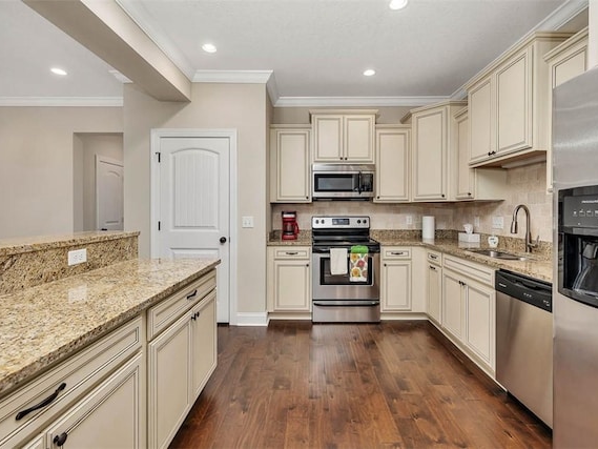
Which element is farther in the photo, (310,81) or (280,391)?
(310,81)

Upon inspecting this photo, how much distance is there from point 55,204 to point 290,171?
3241mm

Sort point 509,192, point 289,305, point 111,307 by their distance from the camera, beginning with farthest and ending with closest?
point 289,305 > point 509,192 > point 111,307

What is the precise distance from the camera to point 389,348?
2891mm

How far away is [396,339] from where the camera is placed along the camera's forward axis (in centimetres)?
311

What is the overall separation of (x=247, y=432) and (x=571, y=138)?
211 centimetres

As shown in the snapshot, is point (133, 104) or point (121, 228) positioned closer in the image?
point (133, 104)

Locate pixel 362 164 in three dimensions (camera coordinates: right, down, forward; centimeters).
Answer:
(76, -71, 385)

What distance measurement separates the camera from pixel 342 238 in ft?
13.2

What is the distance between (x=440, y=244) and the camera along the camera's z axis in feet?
11.3

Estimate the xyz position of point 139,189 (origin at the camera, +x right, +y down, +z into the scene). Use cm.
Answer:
(-172, -37, 355)

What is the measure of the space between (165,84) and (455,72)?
2.88m

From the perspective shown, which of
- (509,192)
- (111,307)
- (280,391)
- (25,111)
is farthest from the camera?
(25,111)

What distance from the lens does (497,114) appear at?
2.56 meters

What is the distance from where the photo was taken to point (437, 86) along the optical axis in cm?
371

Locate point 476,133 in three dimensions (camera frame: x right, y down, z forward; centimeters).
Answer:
(162, -83, 291)

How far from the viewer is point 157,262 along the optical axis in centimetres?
216

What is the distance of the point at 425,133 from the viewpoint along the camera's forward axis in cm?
366

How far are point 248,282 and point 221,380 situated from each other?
126 centimetres

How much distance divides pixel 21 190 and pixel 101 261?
361cm

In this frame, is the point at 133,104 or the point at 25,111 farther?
the point at 25,111

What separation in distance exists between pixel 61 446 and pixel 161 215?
2.88 m

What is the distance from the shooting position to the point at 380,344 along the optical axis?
2.99 metres
